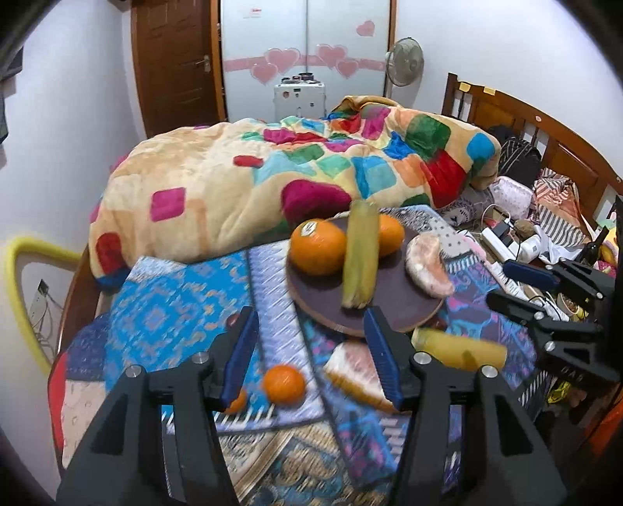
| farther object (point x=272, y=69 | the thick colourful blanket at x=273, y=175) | Point x=272, y=69. |
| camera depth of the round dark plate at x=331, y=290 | 0.265 m. |
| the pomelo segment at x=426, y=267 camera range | 0.252 m. |
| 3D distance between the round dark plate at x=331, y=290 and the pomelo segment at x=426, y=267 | 0.113 m. |
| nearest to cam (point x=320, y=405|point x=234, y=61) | Point x=320, y=405. |
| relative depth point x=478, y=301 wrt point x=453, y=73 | -0.840 m. |
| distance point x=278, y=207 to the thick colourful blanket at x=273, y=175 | 0.074 m. |
